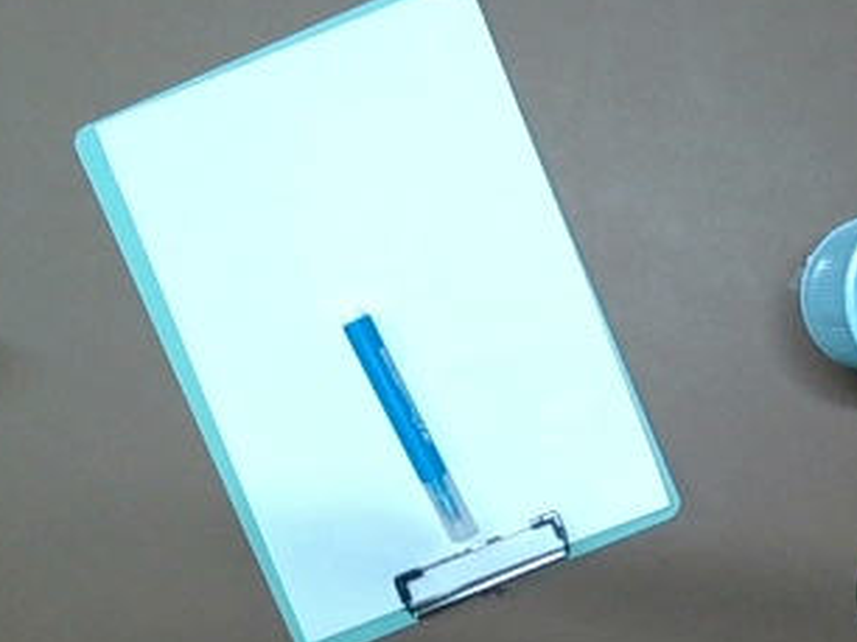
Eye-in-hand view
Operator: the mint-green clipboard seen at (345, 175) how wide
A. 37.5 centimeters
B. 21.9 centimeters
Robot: B.
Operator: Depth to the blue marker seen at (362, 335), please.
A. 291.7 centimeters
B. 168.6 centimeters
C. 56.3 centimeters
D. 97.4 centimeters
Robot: C.
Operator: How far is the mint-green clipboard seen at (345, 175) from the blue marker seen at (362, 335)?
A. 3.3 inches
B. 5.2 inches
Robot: A.
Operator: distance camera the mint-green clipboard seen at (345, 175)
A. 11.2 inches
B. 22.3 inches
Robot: B.
